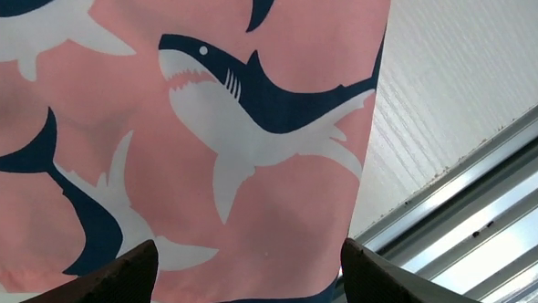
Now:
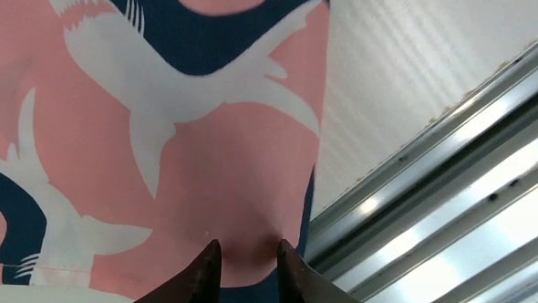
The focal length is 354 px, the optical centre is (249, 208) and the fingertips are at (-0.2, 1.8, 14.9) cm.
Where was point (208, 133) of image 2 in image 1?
[280, 176]
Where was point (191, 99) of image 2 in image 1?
[271, 149]
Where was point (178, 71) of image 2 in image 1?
[262, 128]
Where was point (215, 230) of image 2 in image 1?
[274, 252]
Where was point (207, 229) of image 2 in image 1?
[267, 251]
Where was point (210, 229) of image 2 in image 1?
[269, 251]
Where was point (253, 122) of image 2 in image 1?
[317, 170]
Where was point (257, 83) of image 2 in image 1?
[324, 142]
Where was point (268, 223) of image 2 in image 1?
[320, 247]
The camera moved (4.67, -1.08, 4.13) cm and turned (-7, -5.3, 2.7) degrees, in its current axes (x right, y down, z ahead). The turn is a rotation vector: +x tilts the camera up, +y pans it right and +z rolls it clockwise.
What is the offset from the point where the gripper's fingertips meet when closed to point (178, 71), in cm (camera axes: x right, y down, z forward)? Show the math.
Match in image 1: (262, 128)
Lens distortion: small
With the camera's turn undone = (262, 128) rotated by (7, 5.3, -2.7) degrees = (291, 79)
Shift in x = 291 − 178 = 113 px
Pixels from centre = 291 − 249 = 42 px
Depth = (focal length × move right − pixels from centre × move ahead) ÷ shift = (354 × 4.67 − 42 × 4.13) ÷ 113 = (1653.18 − 173.46) ÷ 113 = 1479.72 ÷ 113 = 13.1 cm
Right of the camera = (x − centre x) × depth ÷ focal length = (178 − 249) × 13.1 ÷ 354 = -2.6 cm
Down from the camera = (y − centre y) × depth ÷ focal length = (71 − 208) × 13.1 ÷ 354 = -5.1 cm
From the fingertips = (right, down, depth) − fingertips = (-2.6, -5.1, 13.1) − (-0.2, 1.8, 14.9) = (-2.4, -6.9, -1.8) cm
Would closing now pinch that exact spot? no
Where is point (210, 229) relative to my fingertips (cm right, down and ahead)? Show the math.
Match in image 1: (269, 251)
Lens distortion: small
With the camera's turn undone = (269, 251) rotated by (7, 5.3, -2.7) degrees = (303, 206)
Shift in x = 303 − 210 = 93 px
Pixels from centre = 303 − 249 = 54 px
Depth = (focal length × move right − pixels from centre × move ahead) ÷ shift = (354 × 4.67 − 54 × 4.13) ÷ 93 = (1653.18 − 223.02) ÷ 93 = 1430.16 ÷ 93 = 15.4 cm
Right of the camera = (x − centre x) × depth ÷ focal length = (210 − 249) × 15.4 ÷ 354 = -1.7 cm
Down from the camera = (y − centre y) × depth ÷ focal length = (229 − 208) × 15.4 ÷ 354 = 0.9 cm
From the fingertips = (right, down, depth) − fingertips = (-1.7, 0.9, 15.4) − (-0.2, 1.8, 14.9) = (-1.5, -0.9, 0.5) cm
Would closing now pinch that exact spot? maybe
